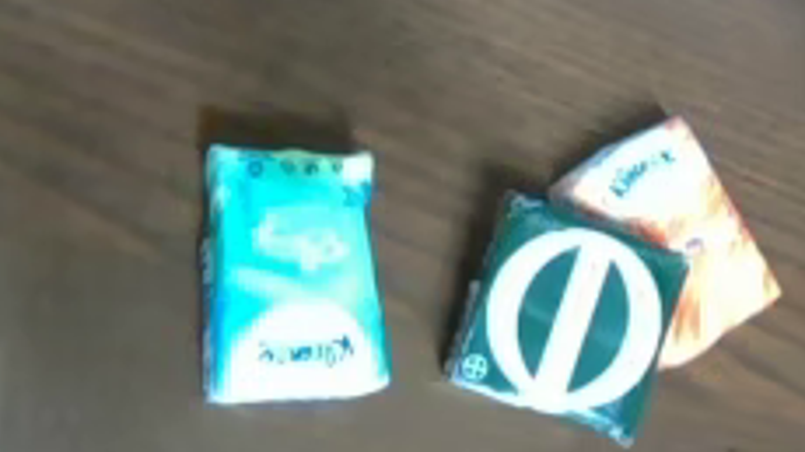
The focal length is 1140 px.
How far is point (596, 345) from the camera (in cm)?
35.9
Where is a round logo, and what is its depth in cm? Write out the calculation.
Location: (607, 264)
Edges: (547, 237), (602, 404)
Span in pixels = sqrt((602 - 547)^2 + (404 - 237)^2) = 176 px
Real span: about 5.5 cm
Distance = focal length * real span / span in pixels = 1140 * 5.5 / 176 = 35.6 cm
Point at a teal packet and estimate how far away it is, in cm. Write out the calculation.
Location: (295, 313)
Edges: (295, 152), (295, 397)
Span in pixels = 397 - 152 = 245 px
Real span: about 7.2 cm
Distance = focal length * real span / span in pixels = 1140 * 7.2 / 245 = 33.5 cm
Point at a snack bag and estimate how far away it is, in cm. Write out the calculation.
Location: (645, 187)
Edges: (613, 148), (727, 328)
Span in pixels = sqrt((727 - 613)^2 + (328 - 148)^2) = 213 px
Real span: about 7.3 cm
Distance = focal length * real span / span in pixels = 1140 * 7.3 / 213 = 39.1 cm
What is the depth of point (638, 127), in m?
0.426
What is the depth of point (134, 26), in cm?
36.7
